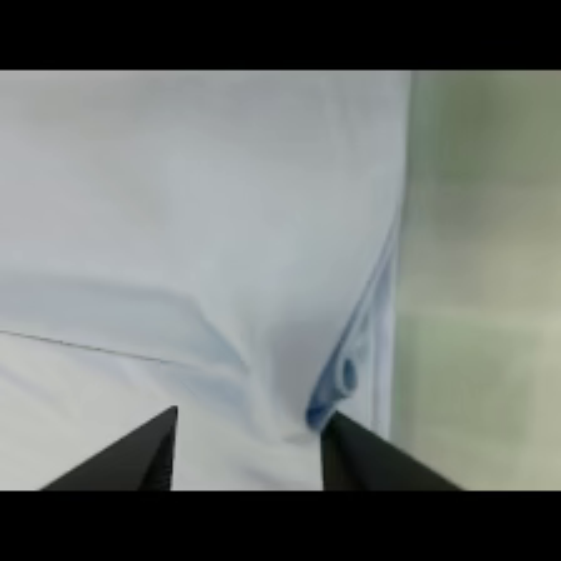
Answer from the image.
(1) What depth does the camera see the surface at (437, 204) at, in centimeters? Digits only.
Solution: 16.1
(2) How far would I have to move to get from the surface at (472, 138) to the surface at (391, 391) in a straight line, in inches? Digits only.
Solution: 3.6
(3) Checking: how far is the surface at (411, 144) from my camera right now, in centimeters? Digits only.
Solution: 15.6
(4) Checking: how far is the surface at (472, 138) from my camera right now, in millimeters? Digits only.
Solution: 148
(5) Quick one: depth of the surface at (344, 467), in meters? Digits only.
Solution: 0.163
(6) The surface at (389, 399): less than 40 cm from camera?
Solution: yes
